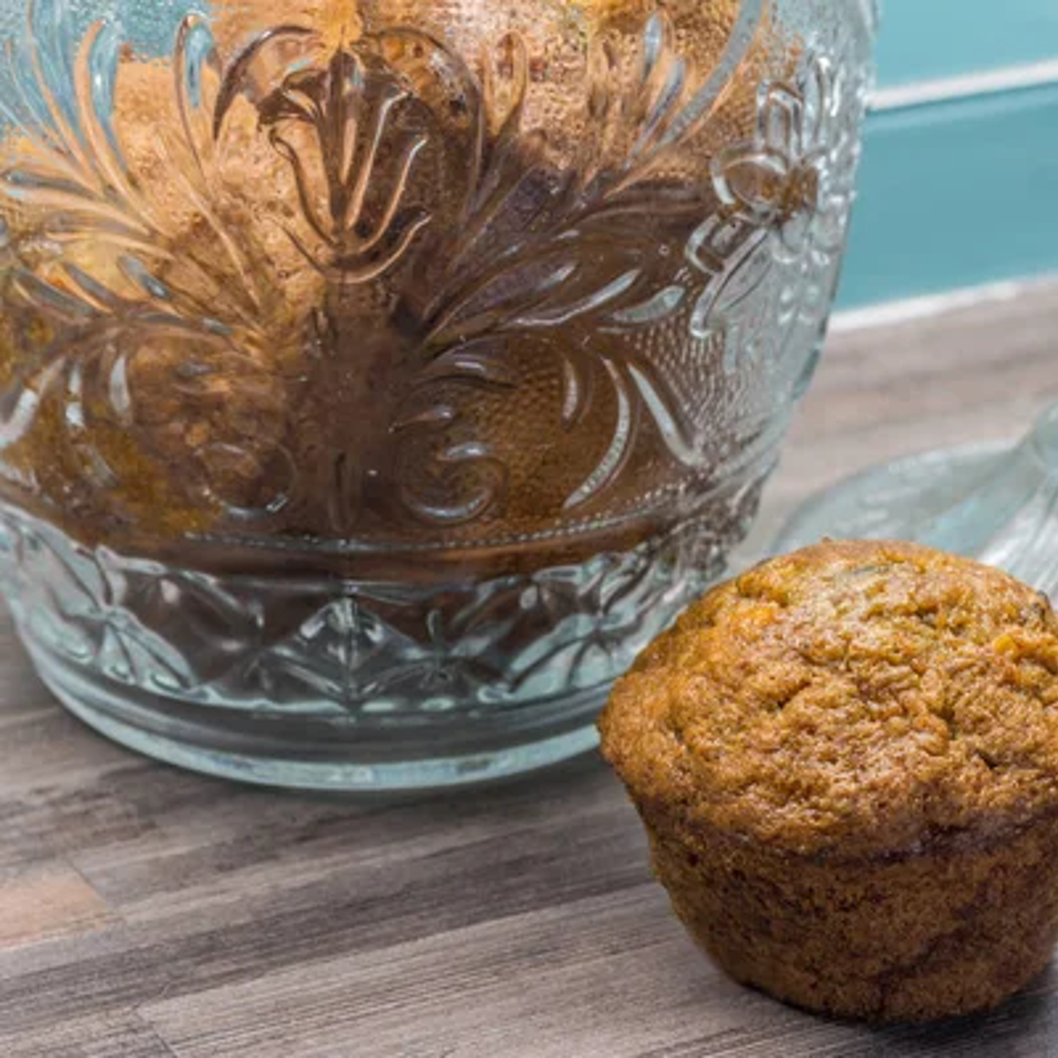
Estimate the camera's range to the muffin located at 871,776. Tell me briefly.
The distance from the camera to the muffin located at 871,776 is 50.3 cm.
What's farther from the viewpoint: pixel 815,443 or pixel 392,202? Tell me briefly.
Depth comparison of pixel 815,443 and pixel 392,202: the farther is pixel 815,443.
what is distance of the muffin base located at 879,913 to the camera
Tell me briefly.
The muffin base located at 879,913 has a depth from the camera of 51.0 cm.
I want to know how far the jar base located at 316,741 is from the camera. Tell me briefly.
The jar base located at 316,741 appears at a camera distance of 57.6 cm.
distance camera pixel 1006,731
Tell me briefly.
The range from the camera to pixel 1006,731 is 51.0 cm.
Estimate the camera's range to pixel 99,398. Tell me briefly.
The distance from the camera to pixel 99,398 is 54.6 cm.
How far are pixel 1006,731 and the muffin located at 871,776 from each other? Tell me briefly.
A straight line from pixel 1006,731 to the muffin located at 871,776 would be 2.1 cm long.
